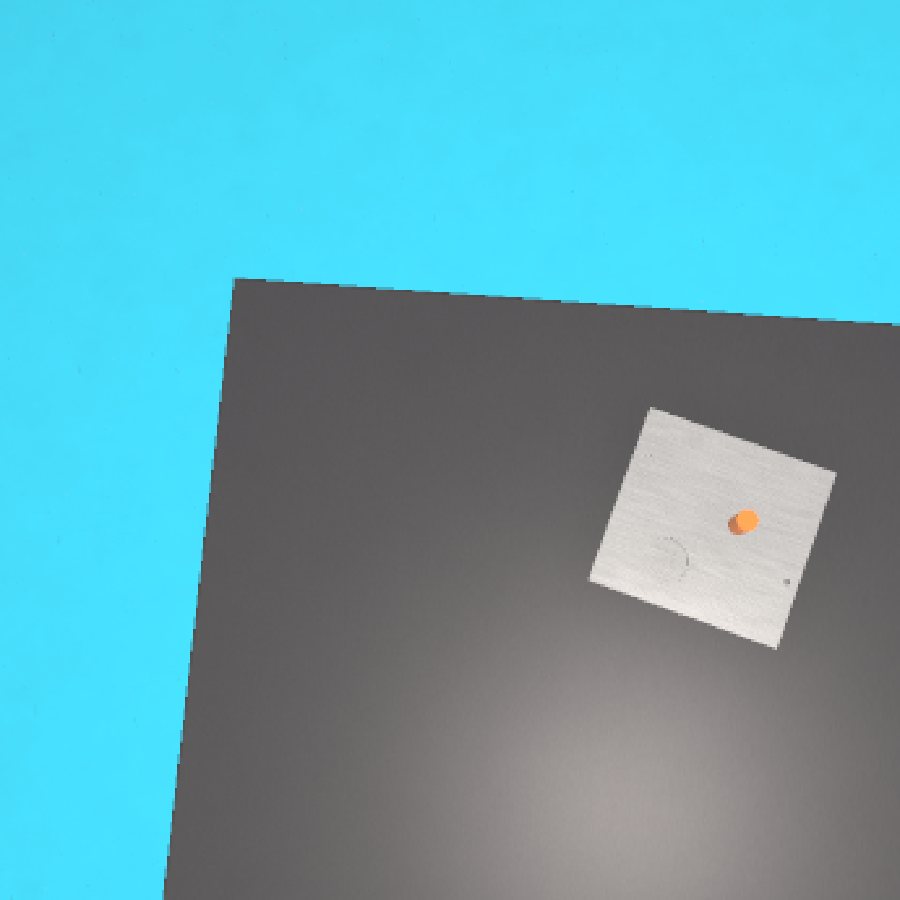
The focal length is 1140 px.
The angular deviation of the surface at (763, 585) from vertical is 90°.
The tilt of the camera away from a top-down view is 10°.
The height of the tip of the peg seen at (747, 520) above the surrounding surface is 5 cm.
